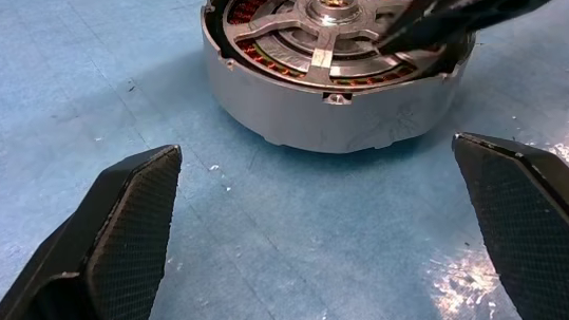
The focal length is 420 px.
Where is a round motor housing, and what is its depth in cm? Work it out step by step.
Location: (302, 70)
Edges: (205, 55), (469, 55)
Span in pixels = 469 - 205 = 264 px
Real span ~ 8.2 cm
Distance = focal length * real span / span in pixels = 420 * 8.2 / 264 = 13.0 cm
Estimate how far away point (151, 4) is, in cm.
20.7
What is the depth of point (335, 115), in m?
0.12
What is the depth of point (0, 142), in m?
0.14
